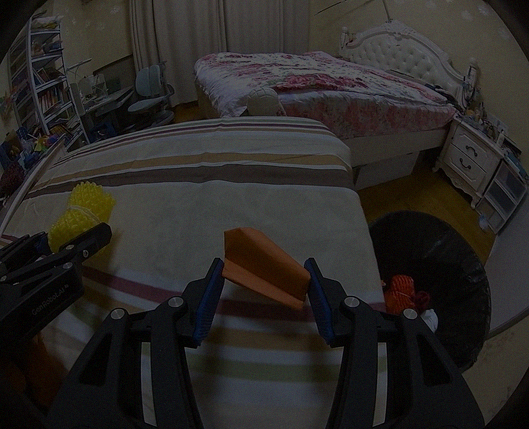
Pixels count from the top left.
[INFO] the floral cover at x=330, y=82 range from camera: 24.5 inches
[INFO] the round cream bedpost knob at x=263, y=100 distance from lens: 19.0 inches
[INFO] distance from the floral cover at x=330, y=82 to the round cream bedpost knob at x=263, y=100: 13.7 inches
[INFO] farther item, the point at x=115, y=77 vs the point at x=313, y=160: The point at x=115, y=77
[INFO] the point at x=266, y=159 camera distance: 9.3 inches
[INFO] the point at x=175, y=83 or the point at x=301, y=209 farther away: The point at x=175, y=83
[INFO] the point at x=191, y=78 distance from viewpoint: 83.9 inches
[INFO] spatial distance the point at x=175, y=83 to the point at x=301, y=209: 111.7 inches
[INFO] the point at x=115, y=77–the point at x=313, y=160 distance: 118.5 inches
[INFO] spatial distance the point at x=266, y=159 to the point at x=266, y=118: 5.6 inches
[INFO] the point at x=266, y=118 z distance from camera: 13.2 inches
